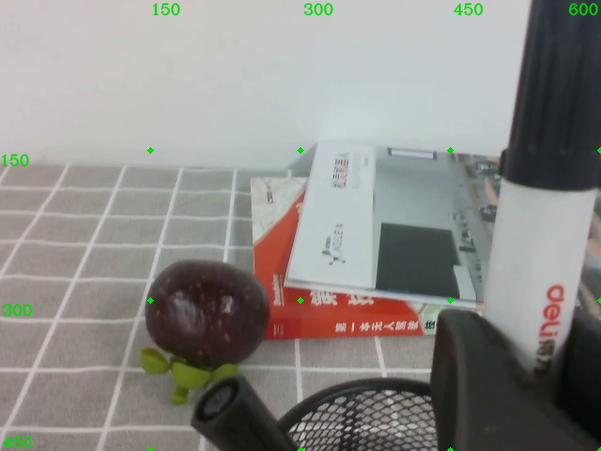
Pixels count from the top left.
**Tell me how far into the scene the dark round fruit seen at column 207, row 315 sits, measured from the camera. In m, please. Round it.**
The depth is 0.29 meters.

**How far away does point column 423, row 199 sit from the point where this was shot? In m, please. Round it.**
Estimated at 0.46 meters.

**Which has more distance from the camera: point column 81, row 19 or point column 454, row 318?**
Point column 81, row 19, by depth.

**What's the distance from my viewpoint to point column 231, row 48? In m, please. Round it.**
I'd say 0.45 meters.

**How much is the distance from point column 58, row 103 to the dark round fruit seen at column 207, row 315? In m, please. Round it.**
Best guess: 0.29 meters.

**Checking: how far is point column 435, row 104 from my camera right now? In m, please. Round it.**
0.48 meters or so.

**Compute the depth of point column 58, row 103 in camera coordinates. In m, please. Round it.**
About 0.48 meters.

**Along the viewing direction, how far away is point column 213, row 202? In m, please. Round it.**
Approximately 0.49 meters.

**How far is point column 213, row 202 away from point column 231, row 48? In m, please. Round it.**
About 0.13 meters, straight-line.

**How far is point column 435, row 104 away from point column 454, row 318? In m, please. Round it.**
Estimated: 0.40 meters.

